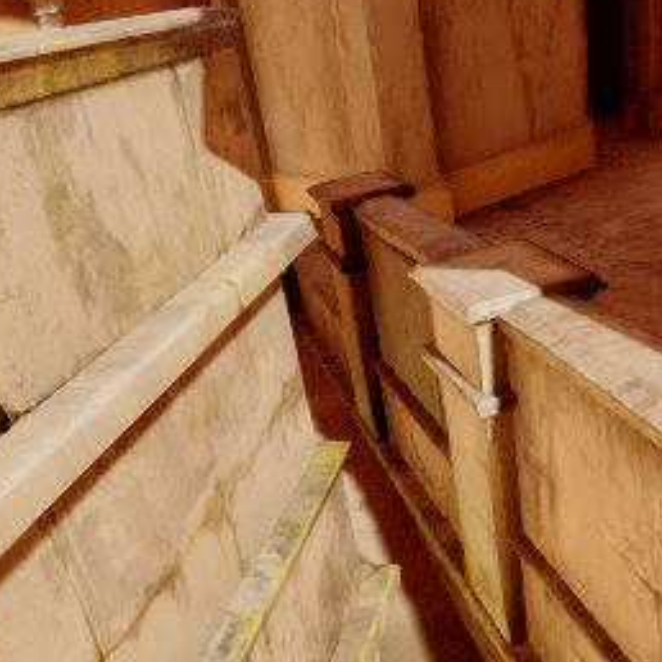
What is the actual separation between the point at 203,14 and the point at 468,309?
154 centimetres

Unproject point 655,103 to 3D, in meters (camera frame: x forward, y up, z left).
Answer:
(11.12, 2.91, -4.28)

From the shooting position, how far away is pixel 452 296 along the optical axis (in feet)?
11.3

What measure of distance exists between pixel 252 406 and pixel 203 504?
60 centimetres

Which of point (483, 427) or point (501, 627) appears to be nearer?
point (483, 427)

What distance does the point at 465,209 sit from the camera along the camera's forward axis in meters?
9.33

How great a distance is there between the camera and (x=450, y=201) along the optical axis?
8.97 metres

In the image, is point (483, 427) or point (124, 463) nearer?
point (124, 463)

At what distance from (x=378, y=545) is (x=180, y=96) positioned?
3.86 meters

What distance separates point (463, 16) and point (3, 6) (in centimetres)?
497

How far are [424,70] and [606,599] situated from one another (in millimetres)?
6570

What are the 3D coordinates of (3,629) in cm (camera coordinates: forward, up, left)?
(207, -78, 85)

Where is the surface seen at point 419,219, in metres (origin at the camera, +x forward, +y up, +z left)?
(4.77, 0.61, -0.51)

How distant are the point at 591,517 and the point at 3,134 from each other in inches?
90.2

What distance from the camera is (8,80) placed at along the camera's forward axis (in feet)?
7.36

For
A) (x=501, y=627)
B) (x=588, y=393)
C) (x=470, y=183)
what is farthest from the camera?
(x=470, y=183)

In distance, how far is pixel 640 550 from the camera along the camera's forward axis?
2.63 meters

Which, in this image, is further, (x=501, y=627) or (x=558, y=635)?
(x=501, y=627)

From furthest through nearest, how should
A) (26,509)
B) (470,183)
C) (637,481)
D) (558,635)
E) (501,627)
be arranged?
(470,183)
(501,627)
(558,635)
(637,481)
(26,509)

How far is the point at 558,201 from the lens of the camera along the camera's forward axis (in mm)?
9081

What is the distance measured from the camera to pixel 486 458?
362 centimetres

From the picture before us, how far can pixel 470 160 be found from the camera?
9286mm

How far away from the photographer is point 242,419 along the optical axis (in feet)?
11.5
